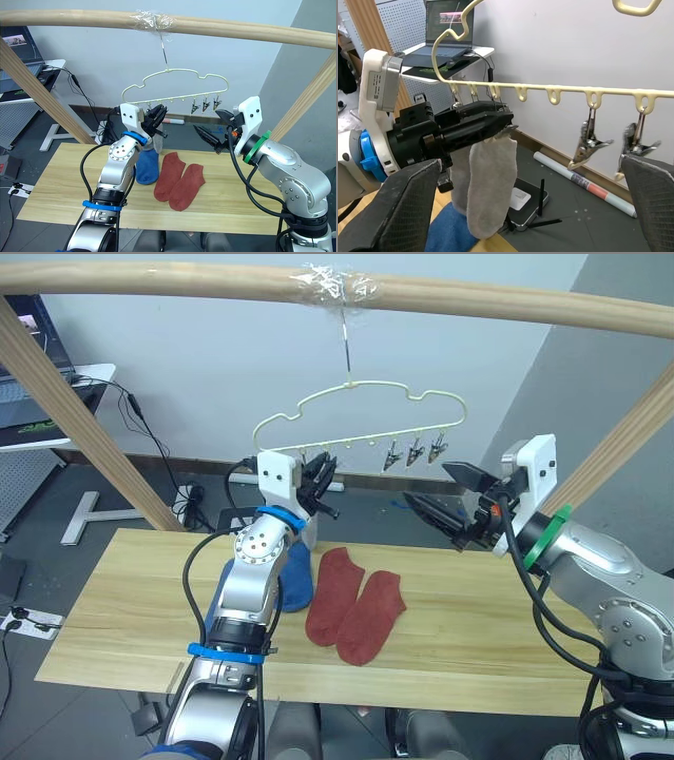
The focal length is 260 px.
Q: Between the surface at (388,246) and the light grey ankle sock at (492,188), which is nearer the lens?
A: I'd say the surface at (388,246).
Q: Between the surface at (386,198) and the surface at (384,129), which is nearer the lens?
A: I'd say the surface at (386,198).
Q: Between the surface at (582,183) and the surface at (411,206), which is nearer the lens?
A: I'd say the surface at (411,206).
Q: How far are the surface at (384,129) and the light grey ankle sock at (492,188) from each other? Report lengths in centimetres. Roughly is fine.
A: About 19 cm.
